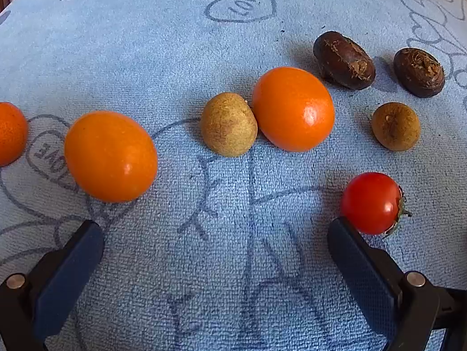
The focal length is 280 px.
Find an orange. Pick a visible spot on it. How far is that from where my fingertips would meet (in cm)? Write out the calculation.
Where the fingertips would meet: at (214, 214), depth ≈ 13.1 cm
Orange: at (293, 109), depth ≈ 11.2 cm
Forward = object depth − fingertip depth = 11.2 − 13.1 = -1.9 cm
Right of the fingertips ≈ 3.3 cm
Down from the fingertips ≈ -4.9 cm
Distance = √(forward² + right² + down²) = √((-1.9)² + 3.3² + (-4.9)²) = 6.2 cm
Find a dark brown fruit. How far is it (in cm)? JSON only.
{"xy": [346, 64], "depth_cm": 13.3}
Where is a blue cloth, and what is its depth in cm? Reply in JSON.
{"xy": [216, 293], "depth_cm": 9.2}
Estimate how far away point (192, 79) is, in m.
0.16
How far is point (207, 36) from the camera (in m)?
0.18
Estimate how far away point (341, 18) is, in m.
0.20
